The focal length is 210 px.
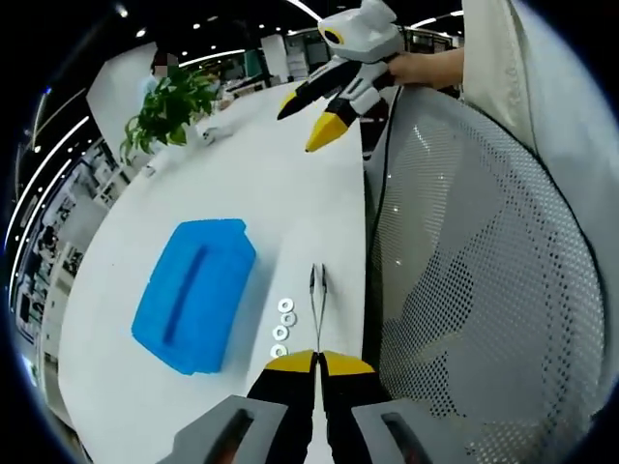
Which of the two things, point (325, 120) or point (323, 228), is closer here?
point (325, 120)

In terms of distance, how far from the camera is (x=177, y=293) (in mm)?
221

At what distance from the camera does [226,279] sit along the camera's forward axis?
0.610ft

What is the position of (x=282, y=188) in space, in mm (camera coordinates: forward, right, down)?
(314, -62, -104)

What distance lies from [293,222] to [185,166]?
511 mm

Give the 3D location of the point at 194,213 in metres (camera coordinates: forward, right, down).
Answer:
(0.329, -0.241, -0.075)

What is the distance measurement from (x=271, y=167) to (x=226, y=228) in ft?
0.649

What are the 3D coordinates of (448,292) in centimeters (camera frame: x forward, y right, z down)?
(15.2, 11.1, 3.5)

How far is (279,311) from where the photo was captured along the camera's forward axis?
0.200 m

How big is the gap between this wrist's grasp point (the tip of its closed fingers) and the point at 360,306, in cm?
8.1

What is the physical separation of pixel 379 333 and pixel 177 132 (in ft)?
2.371

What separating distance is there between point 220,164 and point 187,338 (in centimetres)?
40.9

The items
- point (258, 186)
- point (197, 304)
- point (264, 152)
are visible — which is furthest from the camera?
point (264, 152)

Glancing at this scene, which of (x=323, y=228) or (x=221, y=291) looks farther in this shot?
(x=323, y=228)

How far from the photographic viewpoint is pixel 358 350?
16.6 centimetres

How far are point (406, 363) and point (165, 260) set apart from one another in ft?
0.978

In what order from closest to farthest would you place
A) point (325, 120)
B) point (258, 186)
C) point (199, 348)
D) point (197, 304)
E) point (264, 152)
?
1. point (199, 348)
2. point (325, 120)
3. point (197, 304)
4. point (258, 186)
5. point (264, 152)

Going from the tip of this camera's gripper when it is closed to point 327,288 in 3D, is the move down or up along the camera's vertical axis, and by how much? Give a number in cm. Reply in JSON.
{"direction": "up", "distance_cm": 2.2}

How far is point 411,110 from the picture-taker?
19.4cm

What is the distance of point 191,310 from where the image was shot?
0.211m

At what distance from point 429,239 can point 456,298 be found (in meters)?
0.070

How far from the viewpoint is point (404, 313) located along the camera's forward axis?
0.617 feet

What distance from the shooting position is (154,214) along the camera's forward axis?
378mm

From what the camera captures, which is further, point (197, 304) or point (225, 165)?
point (225, 165)

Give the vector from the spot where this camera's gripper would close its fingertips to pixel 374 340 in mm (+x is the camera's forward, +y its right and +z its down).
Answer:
(84, 54, 37)

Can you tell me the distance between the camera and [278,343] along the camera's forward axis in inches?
7.12

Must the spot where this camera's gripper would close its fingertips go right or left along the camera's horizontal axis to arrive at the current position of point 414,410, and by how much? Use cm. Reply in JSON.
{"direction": "right", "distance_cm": 2.6}
